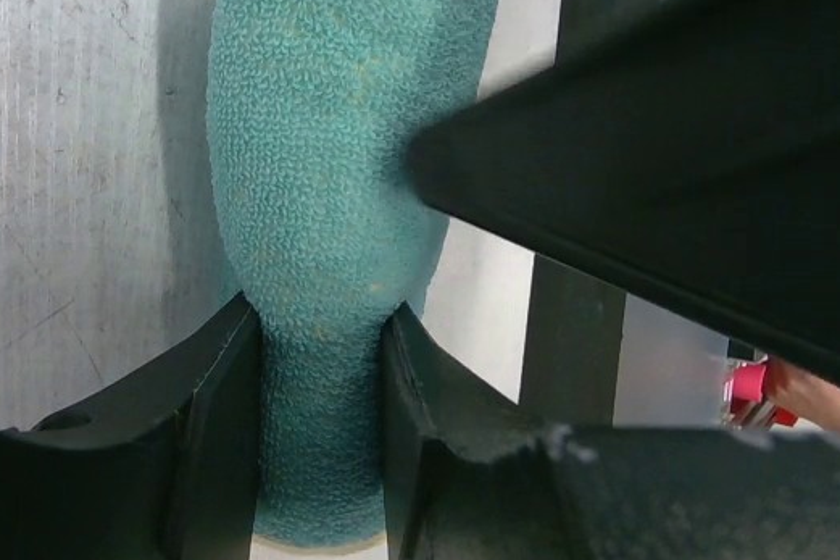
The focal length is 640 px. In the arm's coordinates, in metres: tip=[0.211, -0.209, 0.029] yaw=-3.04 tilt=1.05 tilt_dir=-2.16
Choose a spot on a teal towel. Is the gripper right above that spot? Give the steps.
Teal towel: pixel (355, 10)
Spot straight below the gripper: (260, 288)
Offset right in the picture ≈ -0.021 m (measured parallel to the ground, though from here the point appears right of the landing spot)
Offset up in the picture ≈ 0.060 m
Picture right, in the arm's axes = (cos(yaw), sin(yaw)) = (cos(-3.04), sin(-3.04)) = (-0.995, -0.101)
Picture up, in the arm's axes = (-sin(yaw), cos(yaw)) = (0.101, -0.995)
Move = offset right · picture right + offset up · picture up = -0.021 · (-0.995, -0.101) + 0.060 · (0.101, -0.995) = (0.027, -0.058) m
Goal = tip + move = (0.211, -0.209) + (0.027, -0.058) = (0.238, -0.267) m
Distance to move = √(0.027² + (-0.058)²) = 0.064 m
Lined up (within 0.02 m)? 0.064 ≥ 0.02, so no
